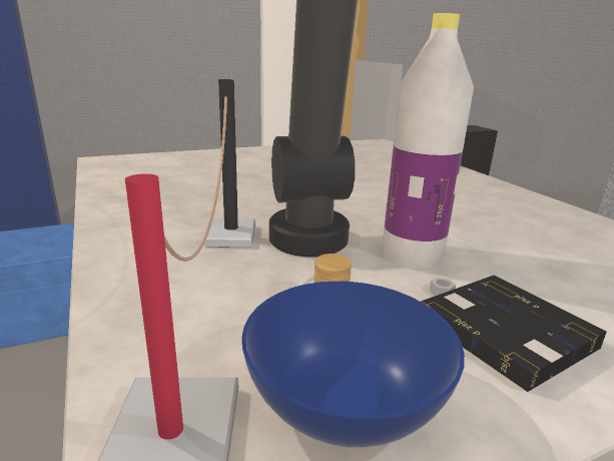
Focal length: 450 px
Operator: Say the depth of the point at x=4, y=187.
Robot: 1984 mm
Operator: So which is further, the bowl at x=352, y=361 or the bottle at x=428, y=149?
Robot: the bottle
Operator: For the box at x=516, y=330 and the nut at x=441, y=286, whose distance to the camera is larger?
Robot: the nut
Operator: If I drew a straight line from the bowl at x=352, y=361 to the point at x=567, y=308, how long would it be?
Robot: 288 mm
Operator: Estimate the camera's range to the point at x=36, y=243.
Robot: 1753 mm
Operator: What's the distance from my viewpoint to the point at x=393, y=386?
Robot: 382 mm
